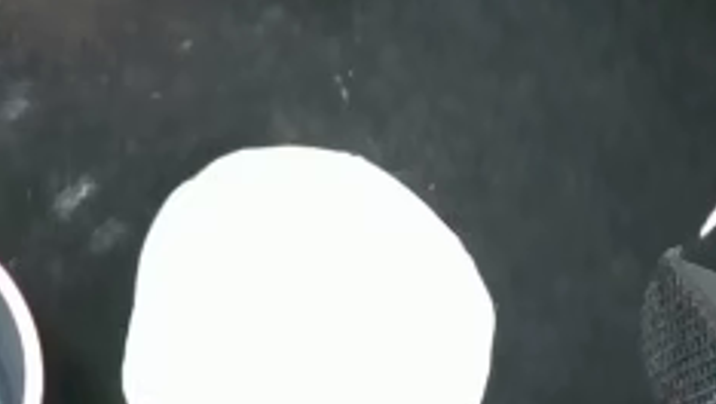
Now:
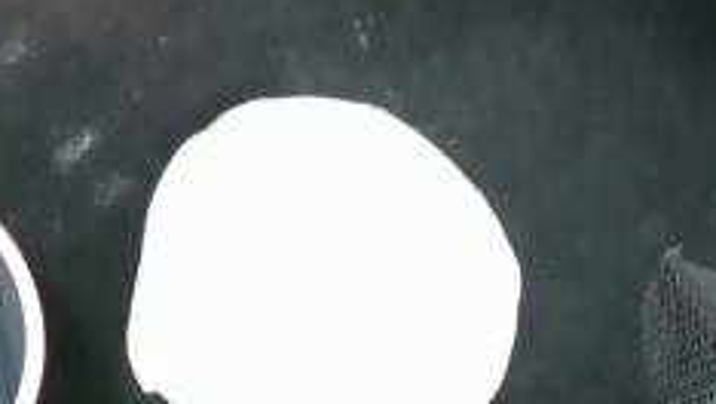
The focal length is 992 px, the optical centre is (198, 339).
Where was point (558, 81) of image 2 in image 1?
[531, 129]
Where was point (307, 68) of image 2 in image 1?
[291, 120]
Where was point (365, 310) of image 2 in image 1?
[346, 346]
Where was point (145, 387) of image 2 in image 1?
out of view
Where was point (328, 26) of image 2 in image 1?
[312, 79]
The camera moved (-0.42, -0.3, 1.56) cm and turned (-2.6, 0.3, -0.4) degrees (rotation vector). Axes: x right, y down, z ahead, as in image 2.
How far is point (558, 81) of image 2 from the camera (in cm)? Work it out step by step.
Match in image 1: (531, 129)
Lens distortion: small
Corrected for the turn = (531, 129) rotated by (2.6, -0.3, 0.4) degrees = (530, 84)
Parallax in x = 530 - 558 = -28 px
Pixels from centre = 530 - 198 = 332 px
Depth = (focal length · move right - pixels from centre · move ahead) / parallax = (992 · (-0.42) - 332 · 1.56) / (-28) = (-416.64 - 517.92) / (-28) = -934.56 / (-28) = 33.4 cm
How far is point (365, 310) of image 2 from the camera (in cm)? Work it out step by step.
Match in image 1: (346, 346)
Lens distortion: small
Corrected for the turn = (346, 346) rotated by (2.6, -0.3, 0.4) degrees = (341, 302)
Parallax in x = 341 - 365 = -24 px
Pixels from centre = 341 - 198 = 143 px
Depth = (focal length · move right - pixels from centre · move ahead) / parallax = (992 · (-0.42) - 143 · 1.56) / (-24) = (-416.64 - 223.08) / (-24) = -639.72 / (-24) = 26.7 cm
